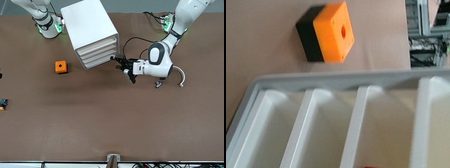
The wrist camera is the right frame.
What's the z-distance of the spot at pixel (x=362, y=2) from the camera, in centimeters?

80.8 cm

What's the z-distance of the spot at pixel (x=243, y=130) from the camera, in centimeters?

35.9 cm

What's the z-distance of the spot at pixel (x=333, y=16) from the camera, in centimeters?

49.3 cm

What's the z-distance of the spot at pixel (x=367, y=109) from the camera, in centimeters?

33.5 cm

